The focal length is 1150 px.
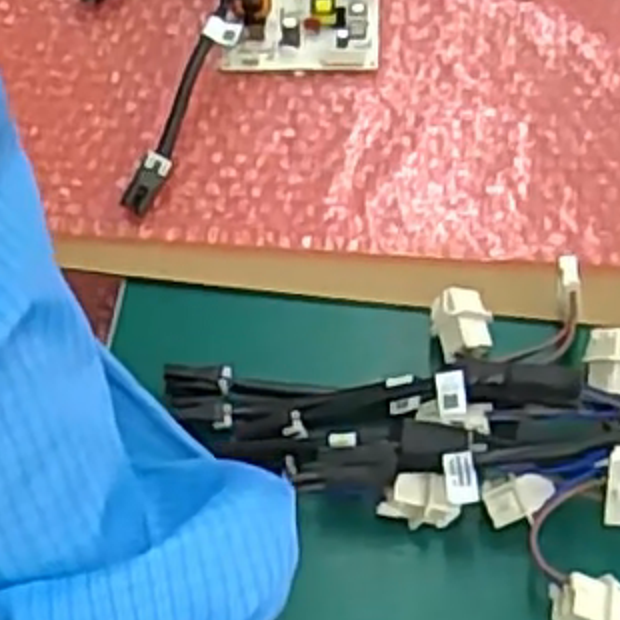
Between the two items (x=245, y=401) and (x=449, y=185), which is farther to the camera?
(x=449, y=185)

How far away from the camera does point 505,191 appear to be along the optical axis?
1.888 feet

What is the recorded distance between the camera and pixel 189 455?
409 millimetres

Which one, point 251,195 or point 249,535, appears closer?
point 249,535

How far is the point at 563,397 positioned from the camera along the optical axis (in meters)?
0.483

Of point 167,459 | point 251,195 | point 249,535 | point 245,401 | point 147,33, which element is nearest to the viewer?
point 249,535

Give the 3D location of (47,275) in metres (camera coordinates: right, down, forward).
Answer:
(-0.073, -0.010, 0.328)

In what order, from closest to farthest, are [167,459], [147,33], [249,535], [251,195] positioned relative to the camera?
[249,535], [167,459], [251,195], [147,33]

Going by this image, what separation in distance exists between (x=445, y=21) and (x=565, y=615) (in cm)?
34.5

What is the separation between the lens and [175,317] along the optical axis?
1.829ft

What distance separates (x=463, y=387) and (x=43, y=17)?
1.071 ft

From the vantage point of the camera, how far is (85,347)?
1.107ft

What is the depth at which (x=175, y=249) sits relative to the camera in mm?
563

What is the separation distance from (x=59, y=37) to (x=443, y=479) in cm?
33.5

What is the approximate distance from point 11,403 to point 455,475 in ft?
0.669

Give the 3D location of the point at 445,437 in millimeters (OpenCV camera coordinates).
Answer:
(55, 52, 470)

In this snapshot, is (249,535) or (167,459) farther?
(167,459)

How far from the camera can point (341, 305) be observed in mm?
552

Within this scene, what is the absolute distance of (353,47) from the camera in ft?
2.037

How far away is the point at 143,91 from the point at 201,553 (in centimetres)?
34.9

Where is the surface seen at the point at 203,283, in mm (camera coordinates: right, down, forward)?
(-51, -13, 559)

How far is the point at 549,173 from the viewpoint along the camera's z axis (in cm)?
58.1

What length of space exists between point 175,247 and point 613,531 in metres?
0.244
